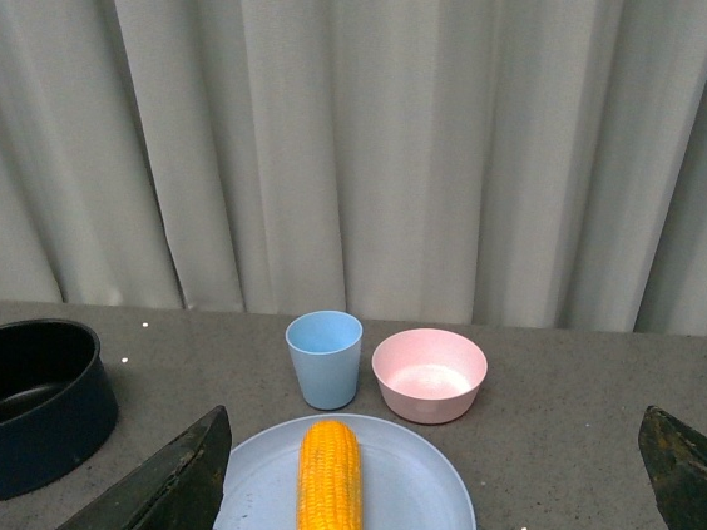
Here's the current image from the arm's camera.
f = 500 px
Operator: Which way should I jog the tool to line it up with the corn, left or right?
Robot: left
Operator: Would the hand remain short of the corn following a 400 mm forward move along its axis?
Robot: no
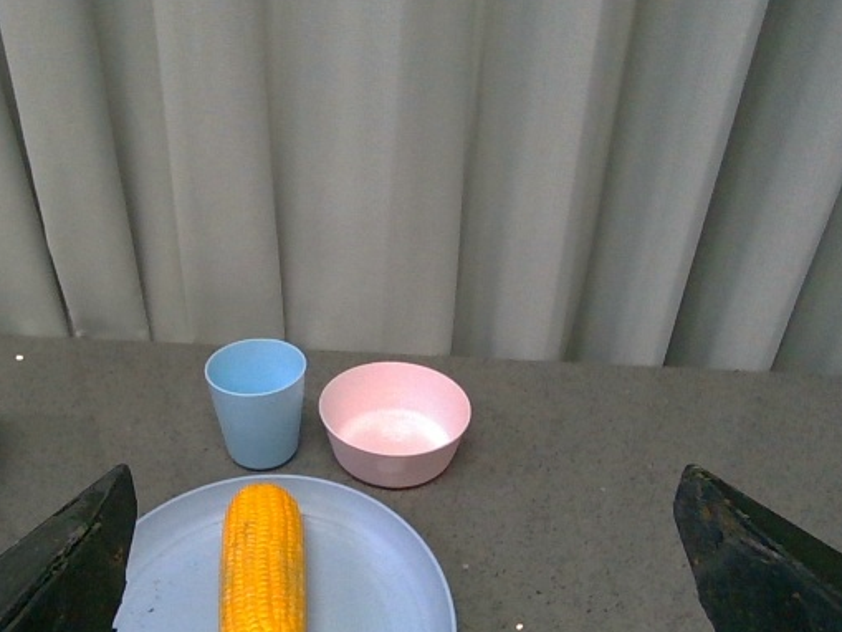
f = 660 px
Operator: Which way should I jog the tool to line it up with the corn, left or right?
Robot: left
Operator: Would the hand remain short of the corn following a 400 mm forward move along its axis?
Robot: no
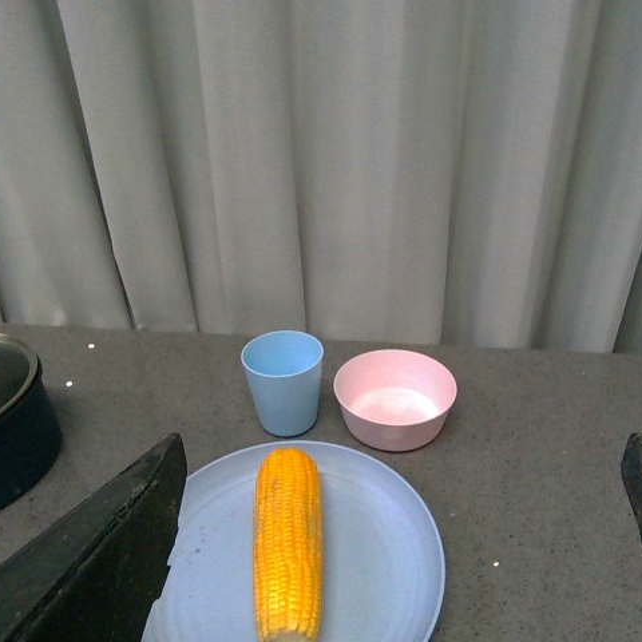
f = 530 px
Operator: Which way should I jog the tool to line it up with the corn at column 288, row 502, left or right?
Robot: left
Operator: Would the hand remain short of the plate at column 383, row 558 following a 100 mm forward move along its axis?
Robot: yes
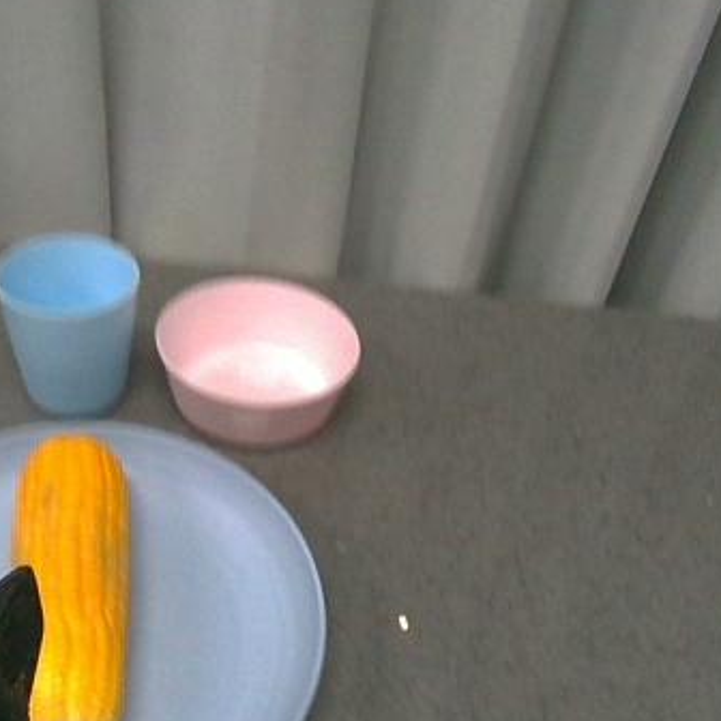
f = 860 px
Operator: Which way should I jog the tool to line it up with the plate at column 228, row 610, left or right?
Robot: left
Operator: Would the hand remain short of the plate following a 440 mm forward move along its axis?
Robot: no
